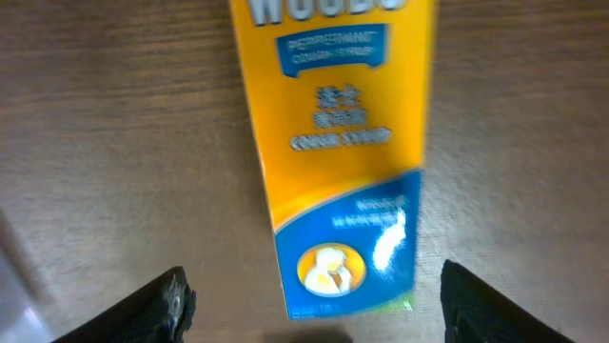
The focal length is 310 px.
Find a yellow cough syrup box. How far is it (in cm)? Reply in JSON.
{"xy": [335, 53], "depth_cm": 8.9}
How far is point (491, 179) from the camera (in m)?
0.153
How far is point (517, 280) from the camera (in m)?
0.181
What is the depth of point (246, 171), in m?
0.151
